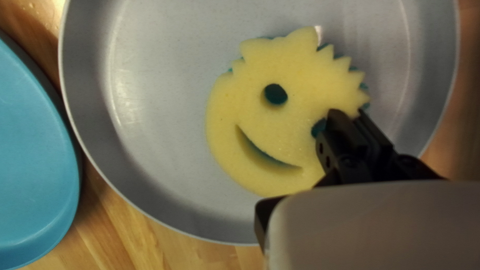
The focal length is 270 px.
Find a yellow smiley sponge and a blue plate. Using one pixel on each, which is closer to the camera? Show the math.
Yellow smiley sponge: pixel (287, 82), depth ≈ 14.8 cm
Blue plate: pixel (39, 160), depth ≈ 21.5 cm
Compare the depths: 14.8 < 21.5
Closer: yellow smiley sponge
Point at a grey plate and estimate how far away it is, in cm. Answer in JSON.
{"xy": [149, 50], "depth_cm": 18.0}
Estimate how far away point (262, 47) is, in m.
0.15
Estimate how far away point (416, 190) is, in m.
0.08
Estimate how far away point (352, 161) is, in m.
0.11
